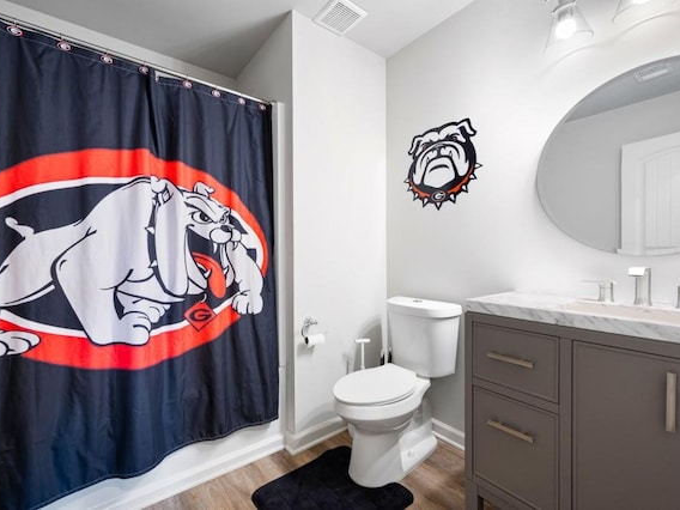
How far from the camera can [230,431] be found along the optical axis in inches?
65.7

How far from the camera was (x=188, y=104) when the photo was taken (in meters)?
1.59

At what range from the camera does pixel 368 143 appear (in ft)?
7.30

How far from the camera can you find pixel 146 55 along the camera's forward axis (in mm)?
2178

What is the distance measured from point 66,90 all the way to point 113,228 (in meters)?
0.59

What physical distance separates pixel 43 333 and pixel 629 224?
2.40m

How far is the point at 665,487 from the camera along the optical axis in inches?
36.9

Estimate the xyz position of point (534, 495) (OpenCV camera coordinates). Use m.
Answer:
(0.70, 0.87, 1.18)

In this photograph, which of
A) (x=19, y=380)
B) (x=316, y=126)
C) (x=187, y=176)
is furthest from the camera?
(x=316, y=126)

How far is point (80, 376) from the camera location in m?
1.27

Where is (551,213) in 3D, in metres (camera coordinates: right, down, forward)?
(0.99, -0.19, 1.54)

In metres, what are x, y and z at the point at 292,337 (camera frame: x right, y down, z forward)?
(-0.28, 0.48, 1.86)

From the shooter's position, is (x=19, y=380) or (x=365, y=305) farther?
(x=365, y=305)

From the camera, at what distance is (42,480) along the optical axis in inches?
46.2

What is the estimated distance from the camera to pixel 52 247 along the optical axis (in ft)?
4.04

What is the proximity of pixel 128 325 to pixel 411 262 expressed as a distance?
1652 millimetres

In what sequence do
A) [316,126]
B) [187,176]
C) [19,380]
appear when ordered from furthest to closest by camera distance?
1. [316,126]
2. [187,176]
3. [19,380]

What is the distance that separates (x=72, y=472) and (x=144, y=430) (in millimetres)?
275

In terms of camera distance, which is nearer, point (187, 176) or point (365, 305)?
point (187, 176)

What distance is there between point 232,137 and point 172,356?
119 cm

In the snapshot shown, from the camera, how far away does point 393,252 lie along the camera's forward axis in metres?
2.30

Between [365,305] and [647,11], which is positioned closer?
[647,11]

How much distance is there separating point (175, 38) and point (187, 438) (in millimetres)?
2433
